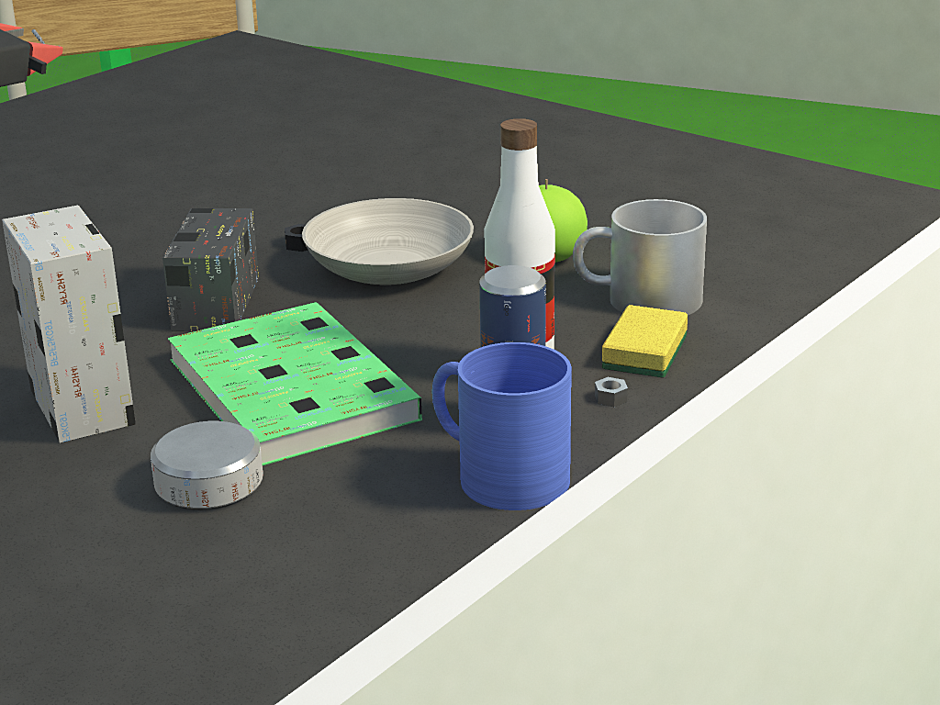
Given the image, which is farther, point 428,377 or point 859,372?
point 428,377

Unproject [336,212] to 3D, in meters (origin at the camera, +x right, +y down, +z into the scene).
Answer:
(-0.140, -0.146, 1.628)

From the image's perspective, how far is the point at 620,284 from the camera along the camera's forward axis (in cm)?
148.0

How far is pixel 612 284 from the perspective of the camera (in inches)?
58.86

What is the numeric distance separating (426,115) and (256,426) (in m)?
0.853

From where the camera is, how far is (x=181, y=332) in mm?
1470

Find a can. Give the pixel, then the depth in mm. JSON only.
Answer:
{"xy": [207, 465], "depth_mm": 1186}

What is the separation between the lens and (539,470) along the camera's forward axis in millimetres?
1175

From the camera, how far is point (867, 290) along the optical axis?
926mm

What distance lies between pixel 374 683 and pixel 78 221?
0.770 metres

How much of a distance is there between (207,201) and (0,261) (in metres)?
0.250

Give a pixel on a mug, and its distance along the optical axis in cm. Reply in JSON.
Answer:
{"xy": [510, 426], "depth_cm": 115.3}

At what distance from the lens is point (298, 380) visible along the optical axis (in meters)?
1.332

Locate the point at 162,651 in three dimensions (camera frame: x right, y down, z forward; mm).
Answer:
(-206, 200, 1042)

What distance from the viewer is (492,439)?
45.77 inches

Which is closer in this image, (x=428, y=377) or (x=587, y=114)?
(x=428, y=377)

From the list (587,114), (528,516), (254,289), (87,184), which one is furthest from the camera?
(587,114)

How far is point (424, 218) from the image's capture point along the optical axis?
1640 mm

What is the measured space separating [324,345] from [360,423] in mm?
129
